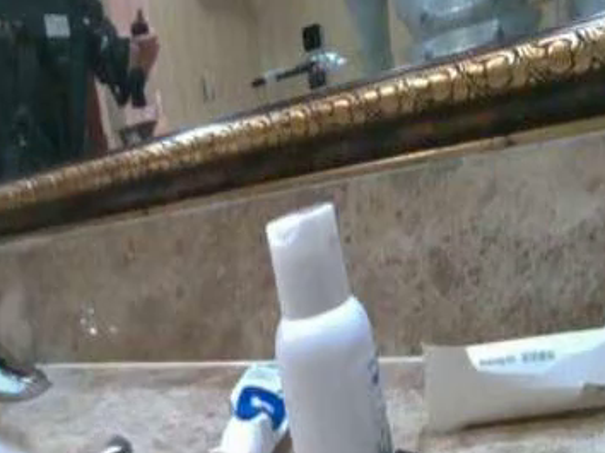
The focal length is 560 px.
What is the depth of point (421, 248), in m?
0.459
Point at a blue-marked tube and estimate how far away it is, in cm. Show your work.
Pixel: (248, 429)
Opposite edges: (227, 423), (279, 444)
Apparent size = sqrt((279 - 227)**2 + (444 - 423)**2) = 56 px
Actual size ~ 3.7 cm
Depth = focal length * actual size / apparent size = 560 * 3.7 / 56 = 37.0 cm
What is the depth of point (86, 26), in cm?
164.4
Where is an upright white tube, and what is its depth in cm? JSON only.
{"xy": [322, 370], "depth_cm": 19.6}
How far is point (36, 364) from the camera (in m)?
0.709
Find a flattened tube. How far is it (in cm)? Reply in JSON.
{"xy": [563, 359], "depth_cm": 33.6}
